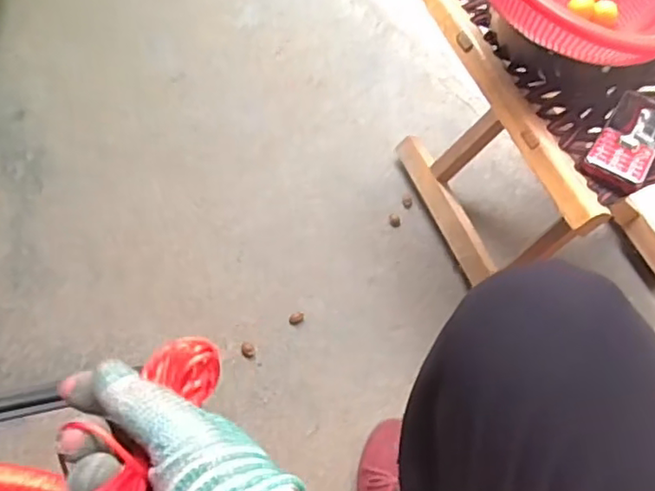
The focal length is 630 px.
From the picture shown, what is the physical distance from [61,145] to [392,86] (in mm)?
521

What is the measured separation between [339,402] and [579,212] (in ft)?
1.350

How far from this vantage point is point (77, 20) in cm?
111.7

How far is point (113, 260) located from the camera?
880 millimetres

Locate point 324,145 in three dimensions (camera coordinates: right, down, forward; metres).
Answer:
(-0.004, -0.153, 0.973)

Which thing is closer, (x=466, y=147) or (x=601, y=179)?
(x=601, y=179)

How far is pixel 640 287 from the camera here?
2.733ft

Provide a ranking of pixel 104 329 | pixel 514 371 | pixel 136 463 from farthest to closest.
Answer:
pixel 104 329 > pixel 514 371 > pixel 136 463

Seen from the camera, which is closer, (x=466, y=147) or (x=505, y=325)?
(x=505, y=325)

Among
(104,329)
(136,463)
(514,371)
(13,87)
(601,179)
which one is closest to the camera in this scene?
(136,463)

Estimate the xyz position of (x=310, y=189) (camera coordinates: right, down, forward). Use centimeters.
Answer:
(-2.4, -8.3, 93.6)

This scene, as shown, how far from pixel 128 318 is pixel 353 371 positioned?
12.06 inches

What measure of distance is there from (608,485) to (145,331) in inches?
26.68

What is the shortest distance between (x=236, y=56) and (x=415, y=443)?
834 millimetres

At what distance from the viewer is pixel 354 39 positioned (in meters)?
1.073

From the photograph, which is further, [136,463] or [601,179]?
[601,179]

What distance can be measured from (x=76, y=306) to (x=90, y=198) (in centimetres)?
16.6

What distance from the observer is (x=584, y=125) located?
60.7 centimetres

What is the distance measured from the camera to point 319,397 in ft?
2.638

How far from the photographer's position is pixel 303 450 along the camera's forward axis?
0.741 metres

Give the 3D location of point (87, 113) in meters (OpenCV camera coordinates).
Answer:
(-0.372, -0.206, 1.021)

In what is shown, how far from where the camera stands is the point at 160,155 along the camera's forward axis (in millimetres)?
970

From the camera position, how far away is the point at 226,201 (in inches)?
36.53
